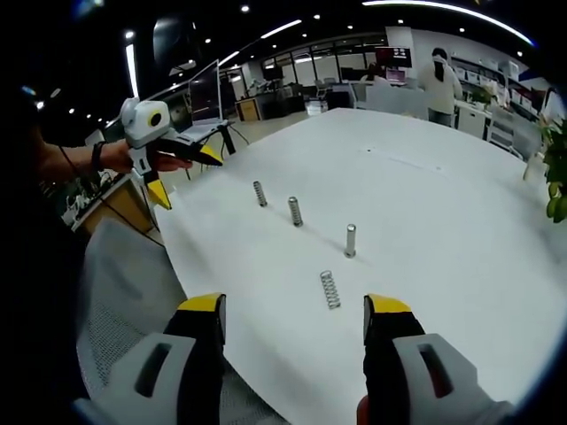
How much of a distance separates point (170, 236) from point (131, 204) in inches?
75.06

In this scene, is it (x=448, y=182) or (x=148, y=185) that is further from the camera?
(x=448, y=182)

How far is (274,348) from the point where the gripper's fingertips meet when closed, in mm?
115

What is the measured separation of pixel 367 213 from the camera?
32.0 centimetres

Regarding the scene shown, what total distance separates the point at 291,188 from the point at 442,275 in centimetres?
35.3

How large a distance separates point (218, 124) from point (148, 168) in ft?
1.440

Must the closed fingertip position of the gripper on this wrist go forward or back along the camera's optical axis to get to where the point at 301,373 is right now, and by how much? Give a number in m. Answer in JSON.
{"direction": "forward", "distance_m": 0.030}

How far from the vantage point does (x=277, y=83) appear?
4.507m

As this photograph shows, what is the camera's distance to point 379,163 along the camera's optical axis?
1.454ft

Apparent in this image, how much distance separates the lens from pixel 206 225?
391mm

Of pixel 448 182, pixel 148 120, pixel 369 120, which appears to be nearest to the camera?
pixel 148 120

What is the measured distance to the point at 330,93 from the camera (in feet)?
13.166

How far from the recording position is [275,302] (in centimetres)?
23.3

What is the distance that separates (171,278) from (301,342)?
0.292m

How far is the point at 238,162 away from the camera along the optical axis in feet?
2.058

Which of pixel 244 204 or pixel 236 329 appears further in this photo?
pixel 244 204

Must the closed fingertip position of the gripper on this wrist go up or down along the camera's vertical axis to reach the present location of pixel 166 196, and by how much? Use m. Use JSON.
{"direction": "up", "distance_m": 0.089}

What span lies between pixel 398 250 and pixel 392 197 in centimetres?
13.4

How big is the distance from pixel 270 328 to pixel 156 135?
0.337 m

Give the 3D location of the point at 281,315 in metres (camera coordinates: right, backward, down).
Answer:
(-0.012, -0.217, 0.127)

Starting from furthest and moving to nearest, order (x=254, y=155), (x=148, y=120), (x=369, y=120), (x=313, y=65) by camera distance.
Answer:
1. (x=313, y=65)
2. (x=369, y=120)
3. (x=254, y=155)
4. (x=148, y=120)

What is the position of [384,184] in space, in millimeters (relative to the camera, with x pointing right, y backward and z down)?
(205, -374, -71)

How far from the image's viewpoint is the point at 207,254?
1.060 ft

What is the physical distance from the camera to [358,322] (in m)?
0.189

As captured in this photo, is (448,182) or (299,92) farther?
(299,92)

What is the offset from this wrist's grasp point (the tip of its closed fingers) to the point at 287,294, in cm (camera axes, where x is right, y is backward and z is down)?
(-0.9, -11.3, 4.3)

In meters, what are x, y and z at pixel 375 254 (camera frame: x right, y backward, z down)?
(0.125, -0.255, 0.056)
